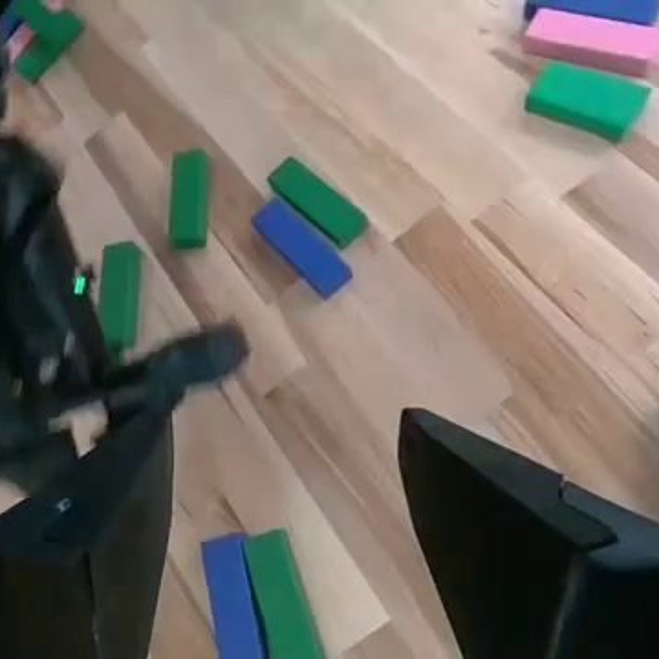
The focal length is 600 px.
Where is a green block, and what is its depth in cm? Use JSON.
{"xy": [584, 97], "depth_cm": 35.1}
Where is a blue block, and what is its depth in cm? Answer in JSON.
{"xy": [312, 255], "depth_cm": 37.9}
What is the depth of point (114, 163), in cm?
48.2
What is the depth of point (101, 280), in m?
0.432
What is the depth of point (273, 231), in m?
0.393
